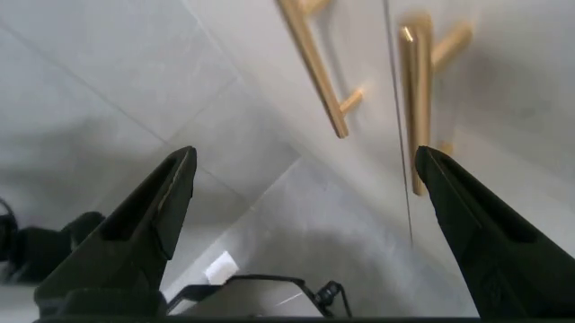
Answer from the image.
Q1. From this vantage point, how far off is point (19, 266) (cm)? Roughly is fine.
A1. 42

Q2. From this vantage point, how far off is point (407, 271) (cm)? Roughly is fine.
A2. 69

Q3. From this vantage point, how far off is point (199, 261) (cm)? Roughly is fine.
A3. 92

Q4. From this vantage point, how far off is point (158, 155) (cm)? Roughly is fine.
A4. 61

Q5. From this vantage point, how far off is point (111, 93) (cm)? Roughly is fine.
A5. 48

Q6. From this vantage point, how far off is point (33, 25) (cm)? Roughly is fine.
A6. 38

